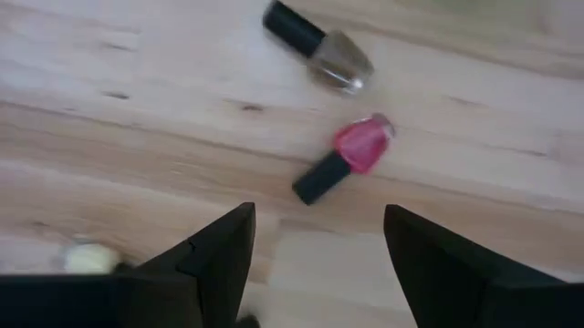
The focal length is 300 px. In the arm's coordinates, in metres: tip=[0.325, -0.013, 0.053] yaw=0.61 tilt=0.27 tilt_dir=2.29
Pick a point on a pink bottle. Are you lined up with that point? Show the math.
Pink bottle: at (346, 158)
Going straight down, the gripper lands at: (315, 193)
Offset right in the image ≈ 0.016 m
Offset up in the image ≈ 0.019 m
Image right, in the arm's axes = (cos(yaw), sin(yaw)) = (cos(0.61), sin(0.61)) = (0.820, 0.573)
Image up, in the arm's axes = (-sin(yaw), cos(yaw)) = (-0.573, 0.820)
Move = offset right * image right + offset up * image up = 0.016 * (0.820, 0.573) + 0.019 * (-0.573, 0.820) = (0.002, 0.025) m
Target = tip + move = (0.325, -0.013) + (0.002, 0.025) = (0.327, 0.012) m
Length of the move = sqrt(0.002^2 + 0.025^2) = 0.025 m
Lined up (within 0.02 m)? 0.025 >= 0.02, so no
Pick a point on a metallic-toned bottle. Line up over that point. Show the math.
Metallic-toned bottle: at (319, 47)
Going straight down, the gripper lands at: (315, 193)
Offset right in the image ≈ 0.001 m
Offset up in the image ≈ 0.075 m
Image right, in the arm's axes = (cos(yaw), sin(yaw)) = (cos(0.61), sin(0.61)) = (0.820, 0.573)
Image up, in the arm's axes = (-sin(yaw), cos(yaw)) = (-0.573, 0.820)
Move = offset right * image right + offset up * image up = 0.001 * (0.820, 0.573) + 0.075 * (-0.573, 0.820) = (-0.042, 0.062) m
Target = tip + move = (0.325, -0.013) + (-0.042, 0.062) = (0.283, 0.049) m
Length of the move = sqrt((-0.042)^2 + 0.062^2) = 0.075 m
Lined up to begin with (within 0.02 m)? 0.075 >= 0.02, so no
